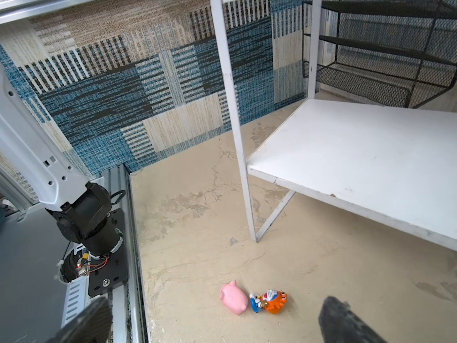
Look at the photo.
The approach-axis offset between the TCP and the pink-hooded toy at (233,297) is 149 millimetres.
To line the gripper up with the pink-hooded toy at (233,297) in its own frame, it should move 27 millimetres to the right and 182 millimetres down.
